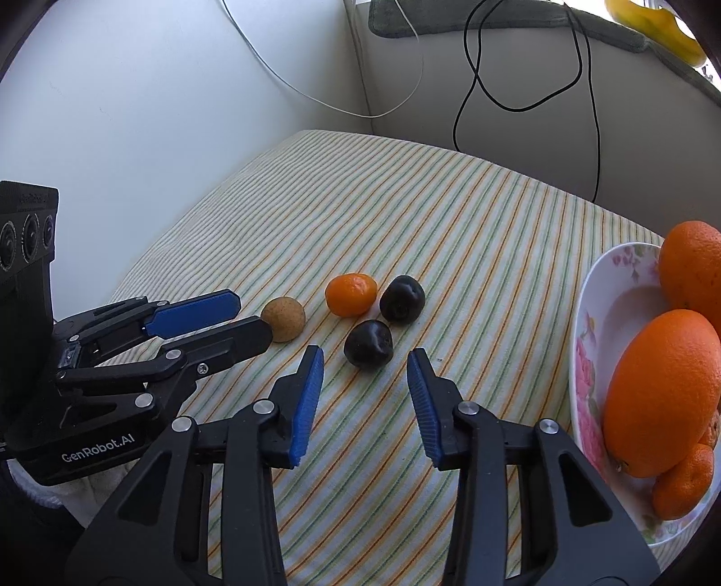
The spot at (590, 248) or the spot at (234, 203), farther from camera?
the spot at (234, 203)
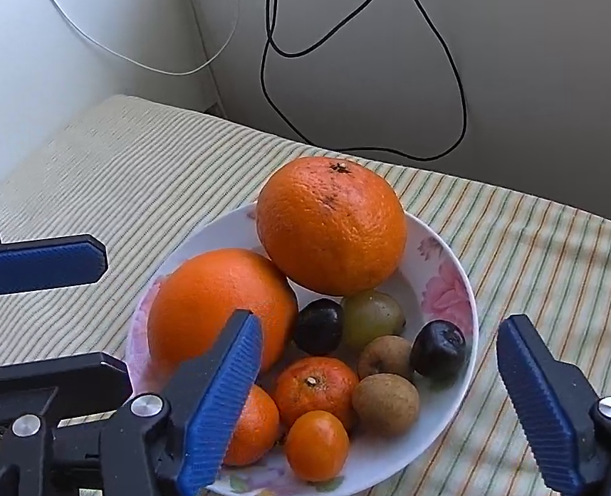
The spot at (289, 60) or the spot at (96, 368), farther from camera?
the spot at (289, 60)
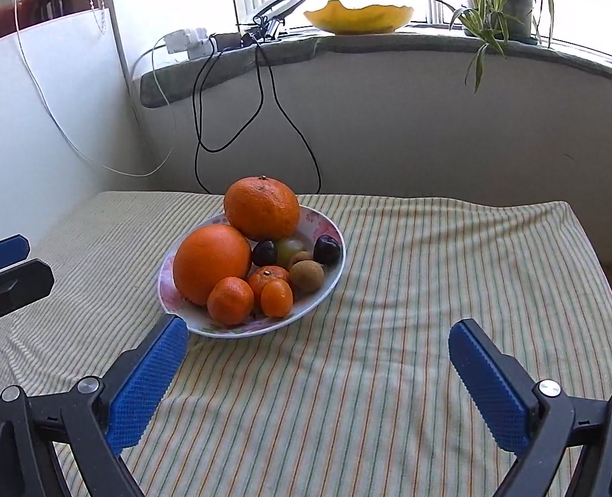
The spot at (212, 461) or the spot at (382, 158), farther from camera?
the spot at (382, 158)
